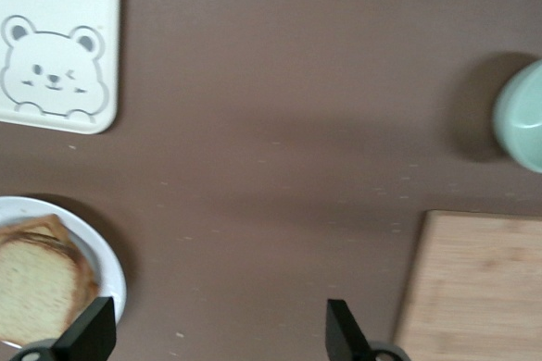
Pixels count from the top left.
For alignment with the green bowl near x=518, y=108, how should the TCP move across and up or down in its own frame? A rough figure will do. 30 cm right / 11 cm up
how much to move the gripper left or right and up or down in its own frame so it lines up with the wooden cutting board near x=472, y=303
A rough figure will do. 30 cm right / 13 cm down
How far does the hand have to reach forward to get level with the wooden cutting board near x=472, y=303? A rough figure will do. approx. 27 cm
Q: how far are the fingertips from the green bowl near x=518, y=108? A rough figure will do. approx. 38 cm
